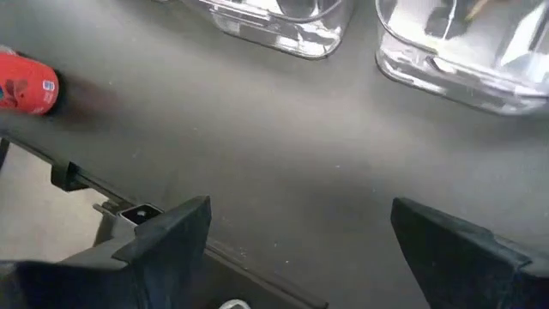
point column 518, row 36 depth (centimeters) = 24.1
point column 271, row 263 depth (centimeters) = 29.1
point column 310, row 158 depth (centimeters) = 28.3
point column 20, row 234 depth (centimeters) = 149.9
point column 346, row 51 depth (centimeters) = 27.6
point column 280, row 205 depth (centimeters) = 29.0
